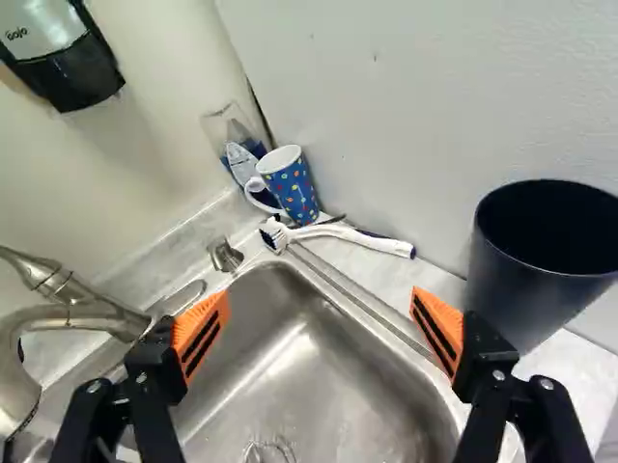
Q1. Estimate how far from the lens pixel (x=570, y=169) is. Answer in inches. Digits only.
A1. 6.2

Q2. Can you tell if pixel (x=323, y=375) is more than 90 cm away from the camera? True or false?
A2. False.

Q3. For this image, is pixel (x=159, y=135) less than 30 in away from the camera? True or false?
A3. True.

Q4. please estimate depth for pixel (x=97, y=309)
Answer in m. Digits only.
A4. 0.329

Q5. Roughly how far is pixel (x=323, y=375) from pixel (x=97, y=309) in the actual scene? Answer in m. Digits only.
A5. 0.403

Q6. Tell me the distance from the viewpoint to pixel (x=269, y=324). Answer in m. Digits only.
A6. 0.518

